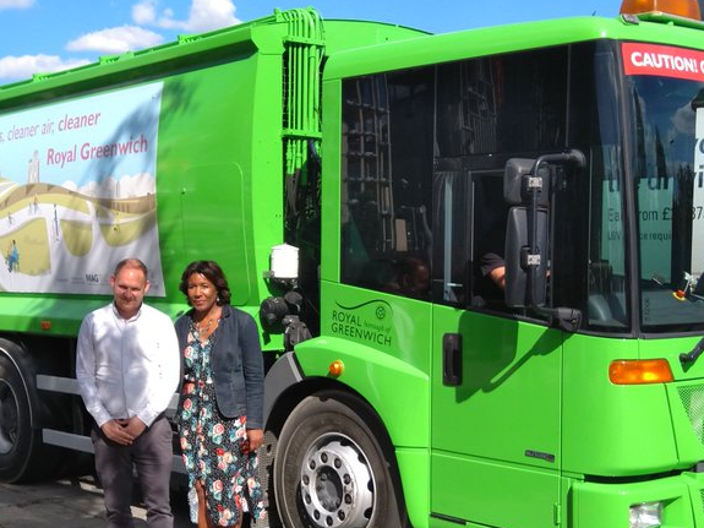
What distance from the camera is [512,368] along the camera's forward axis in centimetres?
548

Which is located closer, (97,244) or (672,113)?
(672,113)

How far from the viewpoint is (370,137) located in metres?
6.23

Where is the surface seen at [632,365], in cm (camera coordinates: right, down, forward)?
(123, 45, 516)

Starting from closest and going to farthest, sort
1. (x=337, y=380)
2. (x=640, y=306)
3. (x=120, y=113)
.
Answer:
(x=640, y=306)
(x=337, y=380)
(x=120, y=113)

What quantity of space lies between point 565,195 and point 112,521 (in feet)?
9.41

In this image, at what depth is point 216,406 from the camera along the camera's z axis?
6057mm

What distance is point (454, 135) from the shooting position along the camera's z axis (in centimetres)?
580

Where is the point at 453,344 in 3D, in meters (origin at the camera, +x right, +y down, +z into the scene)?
(0.50, 0.40, 5.73)

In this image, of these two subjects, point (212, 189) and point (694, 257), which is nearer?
point (694, 257)

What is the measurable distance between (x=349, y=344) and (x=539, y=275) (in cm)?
144

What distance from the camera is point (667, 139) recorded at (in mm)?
5405

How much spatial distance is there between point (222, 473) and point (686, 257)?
2.57 metres

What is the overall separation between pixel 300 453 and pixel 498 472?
137 cm

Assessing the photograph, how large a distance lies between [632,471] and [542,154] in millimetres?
1478

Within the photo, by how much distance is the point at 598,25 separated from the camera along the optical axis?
5.29 m

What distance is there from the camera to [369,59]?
630 cm

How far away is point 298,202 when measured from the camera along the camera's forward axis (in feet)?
22.1

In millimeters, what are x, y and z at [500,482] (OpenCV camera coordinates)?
(703, 1036, 5521)

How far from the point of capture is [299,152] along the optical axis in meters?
6.76

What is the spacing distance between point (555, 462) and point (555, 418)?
0.20m

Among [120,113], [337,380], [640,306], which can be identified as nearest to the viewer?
[640,306]
